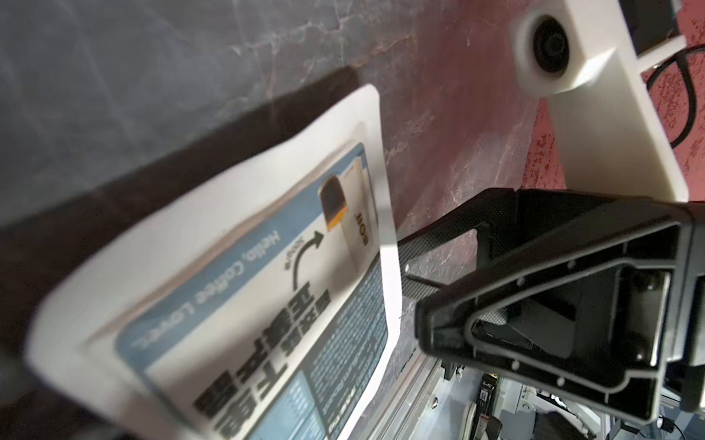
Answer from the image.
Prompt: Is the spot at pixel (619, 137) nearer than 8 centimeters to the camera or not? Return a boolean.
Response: false

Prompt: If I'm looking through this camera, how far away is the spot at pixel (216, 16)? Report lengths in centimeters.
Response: 7.2 centimeters

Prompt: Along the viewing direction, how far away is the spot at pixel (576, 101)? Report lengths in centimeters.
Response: 13.0 centimeters

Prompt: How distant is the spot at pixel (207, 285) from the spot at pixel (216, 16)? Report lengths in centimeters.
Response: 5.0 centimeters

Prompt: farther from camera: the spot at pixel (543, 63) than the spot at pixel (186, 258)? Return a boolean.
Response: true

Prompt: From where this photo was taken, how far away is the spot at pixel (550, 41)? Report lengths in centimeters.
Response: 12.3 centimeters

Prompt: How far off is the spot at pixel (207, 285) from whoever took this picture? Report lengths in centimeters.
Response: 7.2 centimeters

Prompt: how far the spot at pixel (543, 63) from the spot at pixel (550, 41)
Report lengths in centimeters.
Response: 0.8 centimeters

